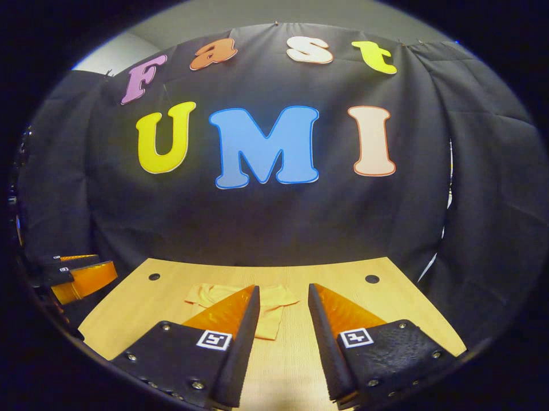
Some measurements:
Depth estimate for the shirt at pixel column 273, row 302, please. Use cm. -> 46.6 cm
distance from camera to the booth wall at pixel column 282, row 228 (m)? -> 0.643 m
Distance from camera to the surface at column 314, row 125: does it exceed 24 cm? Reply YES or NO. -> YES
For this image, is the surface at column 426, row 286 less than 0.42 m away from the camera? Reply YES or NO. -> NO
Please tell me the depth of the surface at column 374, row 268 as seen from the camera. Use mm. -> 586 mm
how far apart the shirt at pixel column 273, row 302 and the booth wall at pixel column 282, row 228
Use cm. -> 28.9 cm
